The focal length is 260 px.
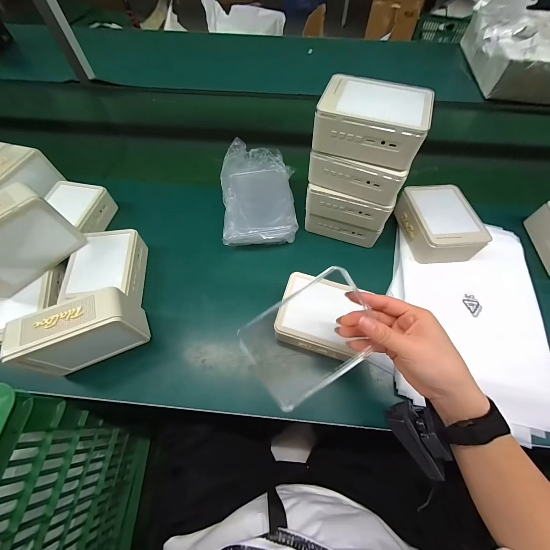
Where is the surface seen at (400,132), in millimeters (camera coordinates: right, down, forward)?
(153, -174, 314)

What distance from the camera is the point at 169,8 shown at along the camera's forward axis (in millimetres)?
1303

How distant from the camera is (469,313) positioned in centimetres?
41.5

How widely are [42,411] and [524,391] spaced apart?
0.69 meters

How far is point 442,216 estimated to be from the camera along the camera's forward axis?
47.4cm

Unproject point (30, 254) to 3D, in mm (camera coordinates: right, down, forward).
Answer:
(-410, -35, 429)

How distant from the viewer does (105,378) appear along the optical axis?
0.39 meters

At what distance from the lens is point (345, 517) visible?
36.7cm

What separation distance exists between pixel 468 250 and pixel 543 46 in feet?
2.29

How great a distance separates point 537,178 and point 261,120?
0.80 meters

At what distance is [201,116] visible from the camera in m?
0.82

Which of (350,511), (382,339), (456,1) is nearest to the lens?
(382,339)

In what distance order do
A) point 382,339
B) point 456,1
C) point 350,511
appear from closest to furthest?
1. point 382,339
2. point 350,511
3. point 456,1

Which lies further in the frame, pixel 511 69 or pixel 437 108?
pixel 437 108

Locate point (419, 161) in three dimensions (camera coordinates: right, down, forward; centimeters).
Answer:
(40.4, -31.8, 71.7)

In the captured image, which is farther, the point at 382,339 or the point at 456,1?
the point at 456,1

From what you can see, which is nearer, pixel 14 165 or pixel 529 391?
pixel 529 391

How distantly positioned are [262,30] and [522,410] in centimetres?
174.7

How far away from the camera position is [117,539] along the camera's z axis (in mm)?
539

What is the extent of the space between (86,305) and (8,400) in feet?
0.44

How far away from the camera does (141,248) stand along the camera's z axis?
1.509 ft

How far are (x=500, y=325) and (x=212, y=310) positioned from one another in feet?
1.51

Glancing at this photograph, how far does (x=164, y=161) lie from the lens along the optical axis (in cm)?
74.1
